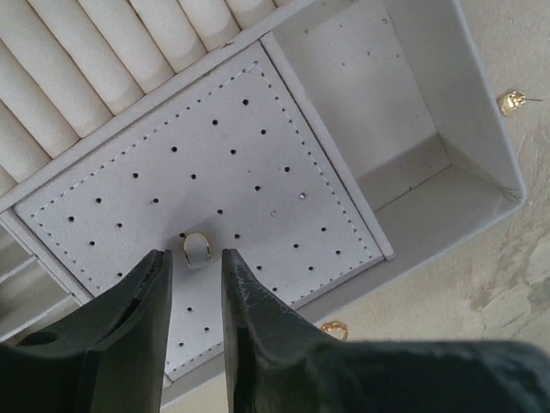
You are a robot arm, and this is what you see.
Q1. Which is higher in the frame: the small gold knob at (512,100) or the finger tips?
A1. In the frame, the small gold knob at (512,100) appears higher than the finger tips.

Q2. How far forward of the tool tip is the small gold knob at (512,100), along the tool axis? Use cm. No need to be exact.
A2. Estimated 10 cm.

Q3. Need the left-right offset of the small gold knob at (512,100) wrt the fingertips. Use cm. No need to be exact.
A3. Estimate: 17 cm right.

